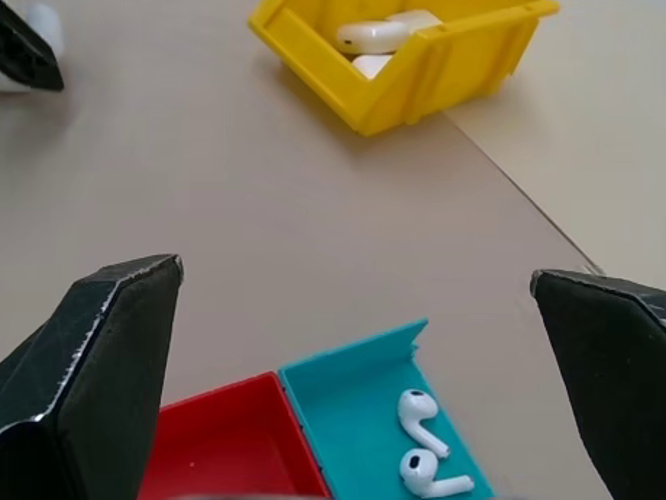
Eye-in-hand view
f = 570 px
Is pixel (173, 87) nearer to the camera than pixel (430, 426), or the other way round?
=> Pixel (430, 426) and pixel (173, 87) differ in depth, and the closer of them is pixel (430, 426).
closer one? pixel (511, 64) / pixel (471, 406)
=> Comparing pixel (511, 64) and pixel (471, 406), the smaller distance from the camera belongs to pixel (471, 406).
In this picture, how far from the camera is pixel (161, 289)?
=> From the look of it, pixel (161, 289) is 8.9 cm from the camera.
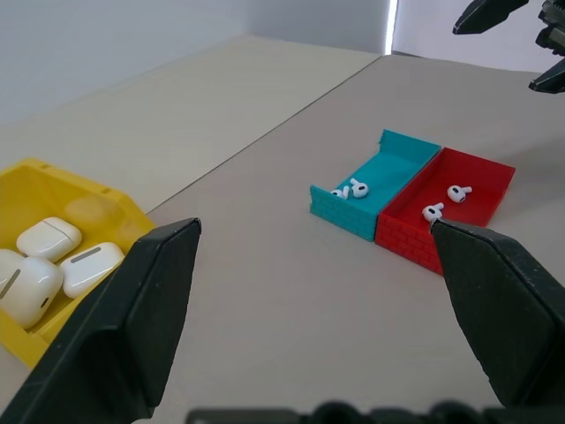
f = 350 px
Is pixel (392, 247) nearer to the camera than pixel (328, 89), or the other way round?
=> Pixel (328, 89) and pixel (392, 247) differ in depth, and the closer of them is pixel (392, 247).
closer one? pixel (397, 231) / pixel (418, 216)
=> Comparing pixel (397, 231) and pixel (418, 216), the smaller distance from the camera belongs to pixel (397, 231).
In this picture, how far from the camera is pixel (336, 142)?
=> From the look of it, pixel (336, 142) is 45.3 cm from the camera.
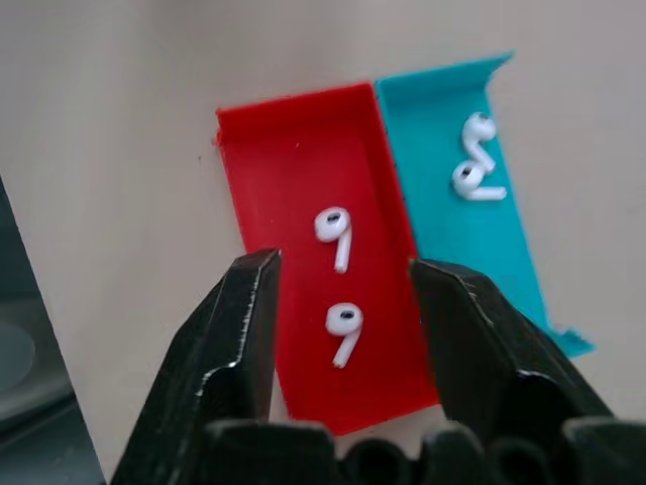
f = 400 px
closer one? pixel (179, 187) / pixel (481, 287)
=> Comparing pixel (179, 187) and pixel (481, 287), the smaller distance from the camera belongs to pixel (481, 287).
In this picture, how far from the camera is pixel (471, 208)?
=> From the look of it, pixel (471, 208) is 20.8 cm from the camera.
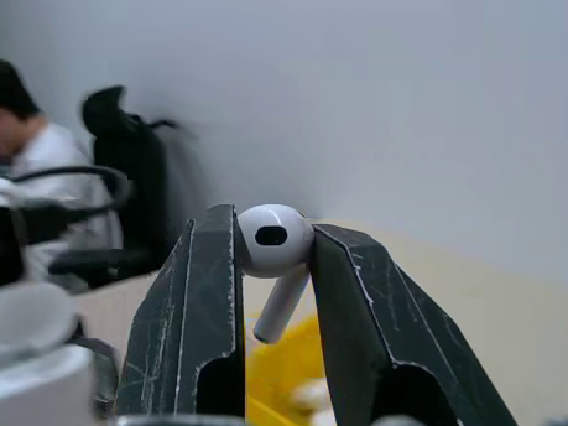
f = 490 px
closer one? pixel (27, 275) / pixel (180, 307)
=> Comparing pixel (27, 275) and pixel (180, 307), the smaller distance from the camera belongs to pixel (180, 307).
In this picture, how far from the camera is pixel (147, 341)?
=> From the look of it, pixel (147, 341) is 6.1 cm from the camera.
